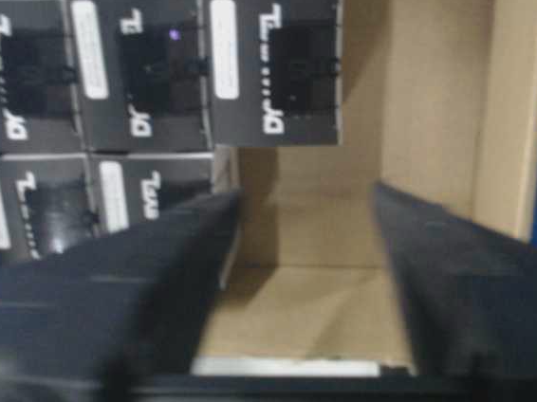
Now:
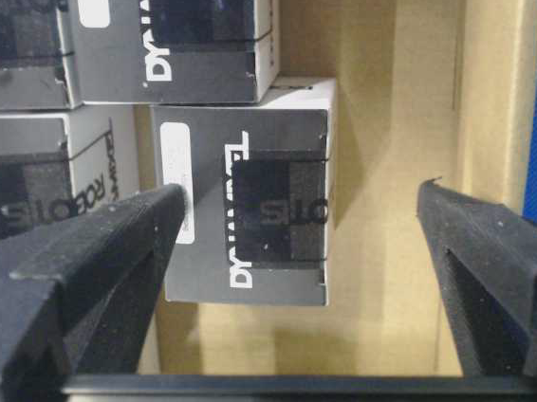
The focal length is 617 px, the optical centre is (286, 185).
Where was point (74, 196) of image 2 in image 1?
[201, 57]
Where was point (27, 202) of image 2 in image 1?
[164, 62]
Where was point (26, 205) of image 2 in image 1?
[163, 64]
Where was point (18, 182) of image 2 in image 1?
[158, 45]
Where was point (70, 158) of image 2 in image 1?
[200, 26]
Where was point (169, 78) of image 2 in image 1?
out of view
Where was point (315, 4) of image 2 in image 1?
out of view
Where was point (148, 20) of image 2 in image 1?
out of view
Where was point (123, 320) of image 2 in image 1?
on the gripper
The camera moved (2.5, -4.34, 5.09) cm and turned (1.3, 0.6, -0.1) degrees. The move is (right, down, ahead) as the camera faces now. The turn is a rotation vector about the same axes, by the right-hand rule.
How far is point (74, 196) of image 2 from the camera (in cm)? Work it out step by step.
In image 1: (201, 57)
Lens distortion: small
With the camera's turn undone = (201, 57) rotated by (-1.3, -0.6, 0.1) degrees = (195, 71)
Shift in y = 71 - 196 = -125 px
Pixels from centre = 71 - 185 = -114 px
Depth = (focal length * move down - pixels from centre * move ahead) / shift = (617 * (-4.34) - (-114) * 5.09) / (-125) = (-2677.78 - (-580.26)) / (-125) = -2097.52 / (-125) = 16.8 cm
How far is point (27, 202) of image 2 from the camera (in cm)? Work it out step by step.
In image 1: (164, 62)
Lens distortion: small
With the camera's turn undone = (164, 62) rotated by (-1.3, -0.6, 0.1) degrees = (158, 76)
Shift in x = 158 - 27 = 131 px
Pixels from centre = 158 - 286 = -128 px
Depth = (focal length * move right - pixels from centre * move ahead) / shift = (617 * 2.5 - (-128) * 5.09) / 131 = (1542.5 - (-651.52)) / 131 = 2194.02 / 131 = 16.7 cm
